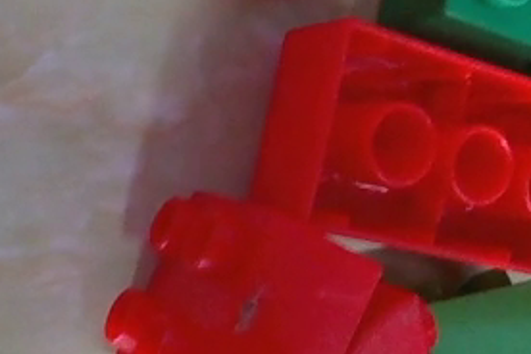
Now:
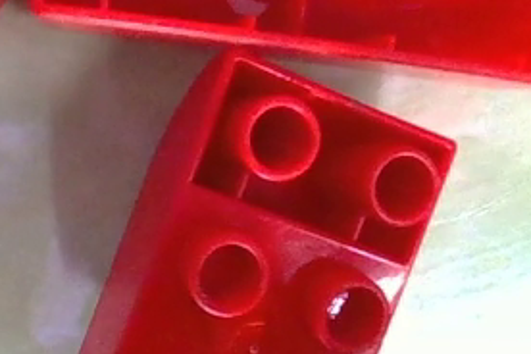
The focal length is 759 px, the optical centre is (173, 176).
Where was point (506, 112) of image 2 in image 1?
out of view
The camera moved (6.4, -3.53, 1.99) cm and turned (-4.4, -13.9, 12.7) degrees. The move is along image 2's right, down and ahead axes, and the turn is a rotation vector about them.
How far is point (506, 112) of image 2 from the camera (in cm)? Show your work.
In image 1: out of view, so can't triangulate
Depth ≈ 11.2 cm
